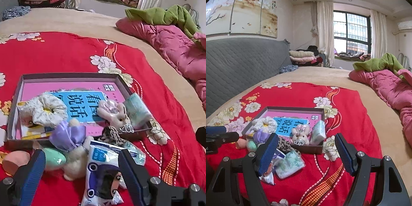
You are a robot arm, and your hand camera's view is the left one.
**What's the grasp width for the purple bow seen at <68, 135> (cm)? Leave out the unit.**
5.2

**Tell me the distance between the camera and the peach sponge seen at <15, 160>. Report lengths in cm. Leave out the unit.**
21.2

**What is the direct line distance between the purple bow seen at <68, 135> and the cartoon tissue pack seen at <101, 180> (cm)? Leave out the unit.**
8.8

